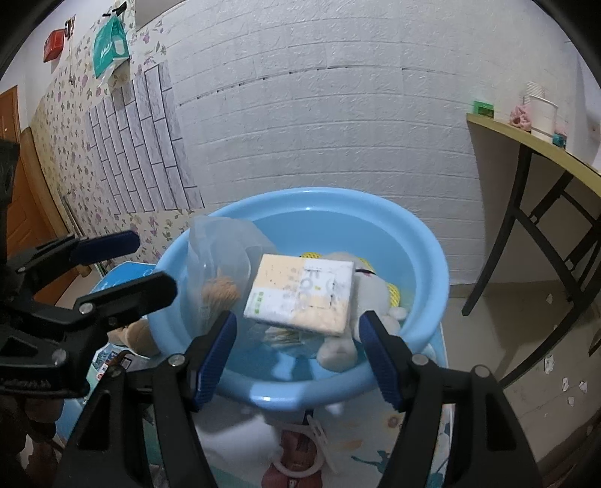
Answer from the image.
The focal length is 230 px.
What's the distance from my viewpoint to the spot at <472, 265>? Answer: Measured from the camera, the spot at <472, 265> is 706 millimetres away.
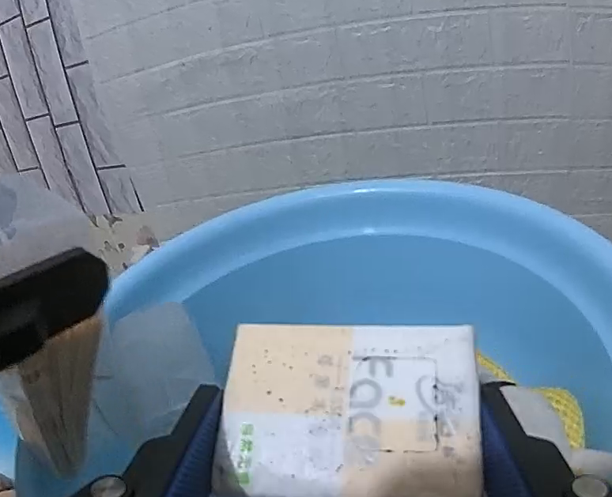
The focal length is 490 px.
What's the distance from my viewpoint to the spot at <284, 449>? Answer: Measured from the camera, the spot at <284, 449> is 101 millimetres away.
